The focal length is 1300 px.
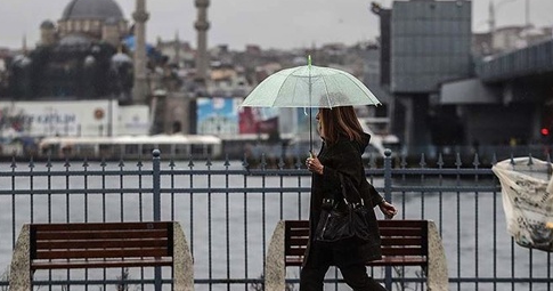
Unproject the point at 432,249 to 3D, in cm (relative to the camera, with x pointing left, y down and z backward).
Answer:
(-133, 89, -1110)

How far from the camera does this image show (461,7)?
78856 mm

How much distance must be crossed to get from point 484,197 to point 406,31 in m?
27.6

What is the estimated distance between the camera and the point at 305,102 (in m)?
8.80

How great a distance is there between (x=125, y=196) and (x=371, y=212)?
49546mm

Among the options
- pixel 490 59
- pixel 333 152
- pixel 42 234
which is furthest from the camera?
pixel 490 59

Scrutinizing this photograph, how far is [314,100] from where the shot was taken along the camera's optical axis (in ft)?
28.8

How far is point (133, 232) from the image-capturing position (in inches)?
424

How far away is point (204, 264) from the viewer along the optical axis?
24.2 meters

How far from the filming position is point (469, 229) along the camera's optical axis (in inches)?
1422

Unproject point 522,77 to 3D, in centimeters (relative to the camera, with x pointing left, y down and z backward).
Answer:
(-1222, -339, -6451)

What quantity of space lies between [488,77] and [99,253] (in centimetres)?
6170

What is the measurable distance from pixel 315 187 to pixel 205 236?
928 inches

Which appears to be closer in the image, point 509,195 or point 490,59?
point 509,195

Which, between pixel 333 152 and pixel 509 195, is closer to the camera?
pixel 333 152

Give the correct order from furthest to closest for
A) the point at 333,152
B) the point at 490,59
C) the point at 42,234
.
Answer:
the point at 490,59
the point at 42,234
the point at 333,152

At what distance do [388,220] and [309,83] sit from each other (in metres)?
2.14

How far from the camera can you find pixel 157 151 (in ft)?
36.9

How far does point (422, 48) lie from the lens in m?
78.8

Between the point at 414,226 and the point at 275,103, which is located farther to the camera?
the point at 414,226

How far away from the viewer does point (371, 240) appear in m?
8.82

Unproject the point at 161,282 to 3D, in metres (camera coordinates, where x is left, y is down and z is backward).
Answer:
(1.02, 1.22, -11.52)

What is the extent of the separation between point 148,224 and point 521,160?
327 cm
